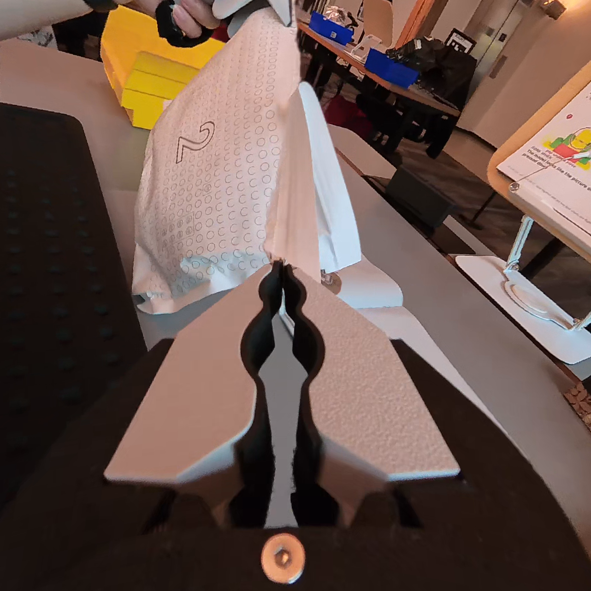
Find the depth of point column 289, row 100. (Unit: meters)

The camera is 0.215 meters from point column 289, row 100.

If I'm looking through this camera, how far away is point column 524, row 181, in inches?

The camera is 20.6 inches from point column 524, row 181.

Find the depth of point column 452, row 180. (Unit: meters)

I'd estimate 4.185 meters.

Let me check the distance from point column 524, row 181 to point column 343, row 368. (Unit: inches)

Looks like 22.1 inches.

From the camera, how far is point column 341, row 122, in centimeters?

About 342.3 centimeters from the camera.

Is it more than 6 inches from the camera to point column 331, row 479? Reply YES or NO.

NO

